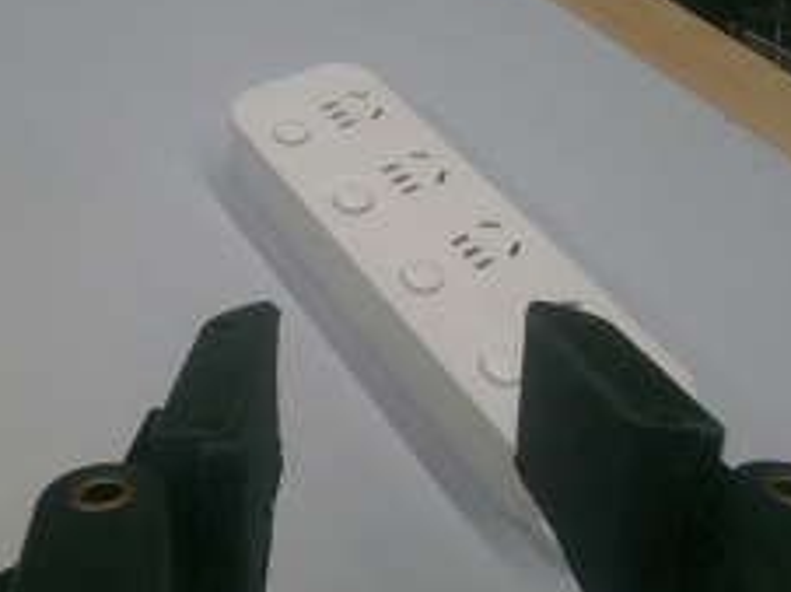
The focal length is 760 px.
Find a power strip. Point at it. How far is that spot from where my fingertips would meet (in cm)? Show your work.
Where the fingertips would meet: at (377, 359), depth ~ 11.2 cm
Power strip: at (428, 260), depth ~ 26.0 cm
Ahead = object depth - fingertip depth = 26.0 - 11.2 = 14.8 cm
Right of the fingertips ~ 2.9 cm
Down from the fingertips ~ -2.5 cm
Straight-line distance = sqrt(ahead**2 + right**2 + down**2) = sqrt(14.8**2 + 2.9**2 + (-2.5)**2) = 15.3 cm
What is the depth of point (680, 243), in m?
0.318
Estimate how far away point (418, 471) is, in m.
0.248
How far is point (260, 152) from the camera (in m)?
0.289
